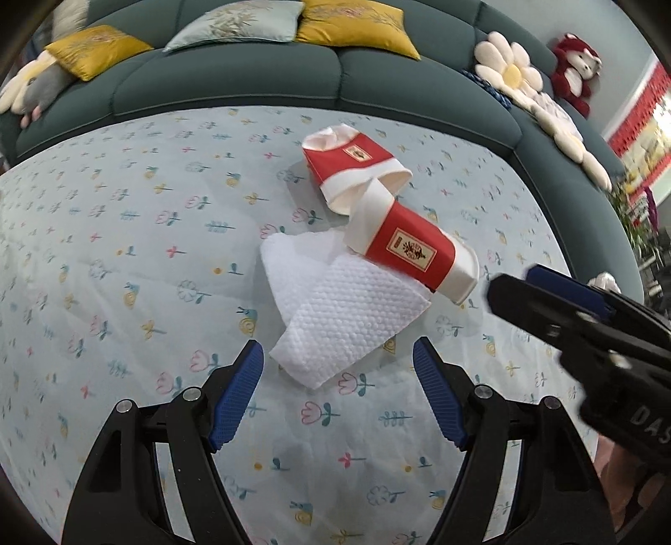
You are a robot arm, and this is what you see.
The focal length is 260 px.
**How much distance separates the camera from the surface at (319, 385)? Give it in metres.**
0.148 metres

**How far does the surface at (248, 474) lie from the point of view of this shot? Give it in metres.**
0.117 metres

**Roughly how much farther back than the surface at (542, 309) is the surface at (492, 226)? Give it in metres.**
0.187 metres

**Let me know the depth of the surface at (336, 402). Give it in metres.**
0.151 metres

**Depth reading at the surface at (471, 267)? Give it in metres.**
0.146 metres

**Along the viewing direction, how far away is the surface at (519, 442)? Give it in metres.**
0.150 metres

